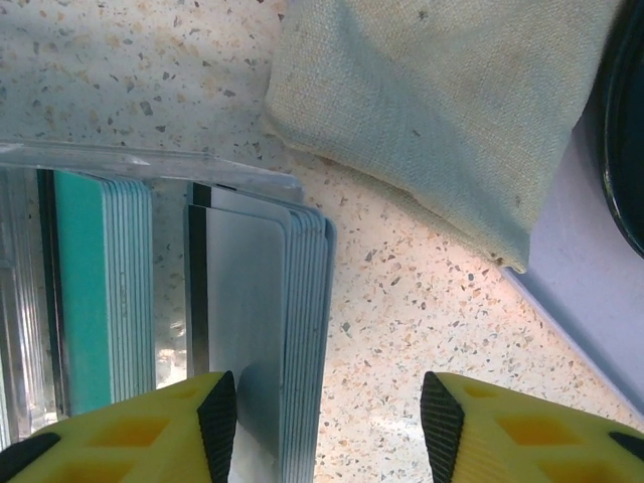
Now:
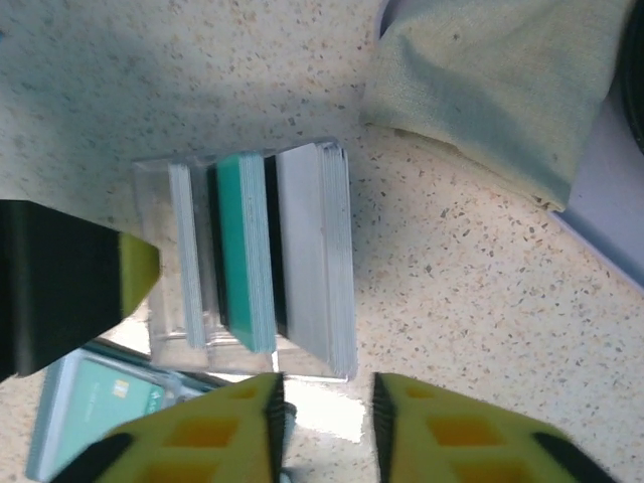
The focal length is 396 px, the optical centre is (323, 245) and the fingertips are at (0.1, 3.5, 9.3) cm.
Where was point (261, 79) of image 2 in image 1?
[87, 29]
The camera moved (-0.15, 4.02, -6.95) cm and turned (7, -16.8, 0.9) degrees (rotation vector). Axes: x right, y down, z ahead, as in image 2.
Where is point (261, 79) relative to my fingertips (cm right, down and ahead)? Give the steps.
In image 1: (87, 29)
Lens distortion: small
With the camera's turn undone = (87, 29) rotated by (-7, 16.8, -0.9) degrees = (230, 110)
Parallax in x = 230 − 261 = -31 px
Pixels from centre = 230 − 323 = -93 px
Depth = (focal length × move right − pixels from centre × move ahead) / parallax = (396 × (-0.15) − (-93) × (-6.95)) / (-31) = (-59.4 − 646.35) / (-31) = -705.75 / (-31) = 22.8 cm
Right of the camera = (x − centre x) × depth / focal length = (261 − 323) × 22.8 / 396 = -3.6 cm
Down from the camera = (y − centre y) × depth / focal length = (79 − 245) × 22.8 / 396 = -9.6 cm
Offset = (right, down, depth) − fingertips = (-3.6, -9.6, 22.8) − (0.1, 3.5, 9.3) = (-3.7, -13.1, 13.5) cm
Is that point where the fingertips would close? no
